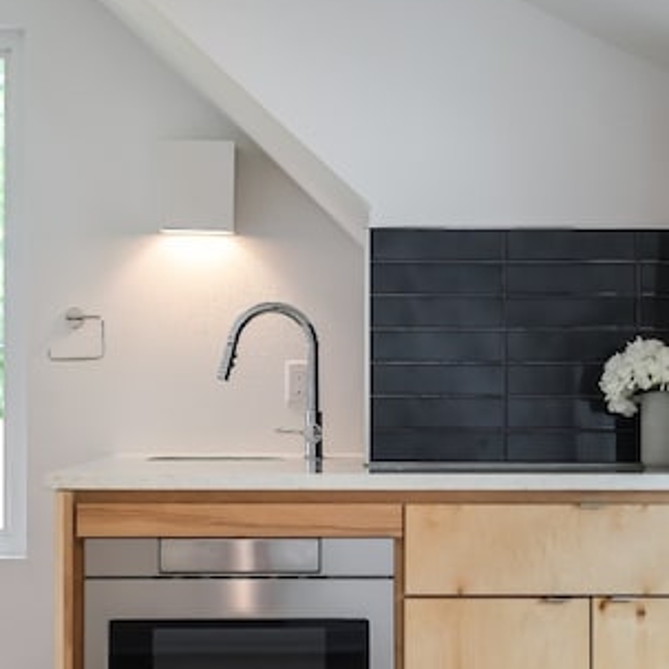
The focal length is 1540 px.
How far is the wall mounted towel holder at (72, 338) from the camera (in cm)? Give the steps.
Endpoints: (48, 344), (105, 344)
Physical size: about 15.4 cm
Size in pixels = 105 - 48 = 57 px
Depth = focal length * physical size / size in pixels = 1540 * 15.4 / 57 = 416.1 cm
